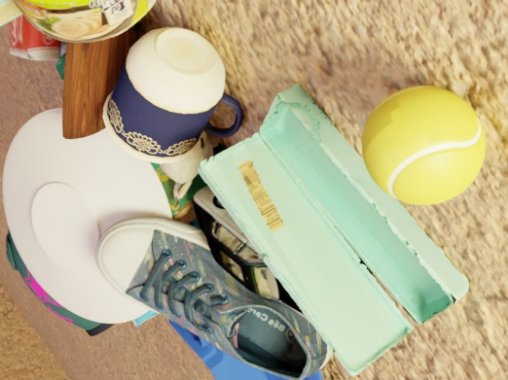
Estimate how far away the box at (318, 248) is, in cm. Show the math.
Edges: (273, 98), (436, 314)
True size ≈ 19.0 cm
Size in pixels = √((436 − 273)² + (314 − 98)²) = 271 px
Focal length ≈ 890 px
Depth = focal length × true size ÷ size in pixels = 890 × 19.0 ÷ 271 = 62.4 cm
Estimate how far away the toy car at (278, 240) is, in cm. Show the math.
Edges: (222, 151), (346, 311)
True size ≈ 17.1 cm
Size in pixels = √((346 − 222)² + (311 − 151)²) = 202 px
Depth = focal length × true size ÷ size in pixels = 890 × 17.1 ÷ 202 = 75.3 cm
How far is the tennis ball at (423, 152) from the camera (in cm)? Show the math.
Edges: (361, 145), (486, 145)
True size ≈ 6.8 cm
Size in pixels = 486 − 361 = 125 px
Depth = focal length × true size ÷ size in pixels = 890 × 6.8 ÷ 125 = 48.4 cm
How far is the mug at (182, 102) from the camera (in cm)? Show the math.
Edges: (104, 105), (242, 105)
True size ≈ 11.1 cm
Size in pixels = 242 − 104 = 138 px
Depth = focal length × true size ÷ size in pixels = 890 × 11.1 ÷ 138 = 71.6 cm
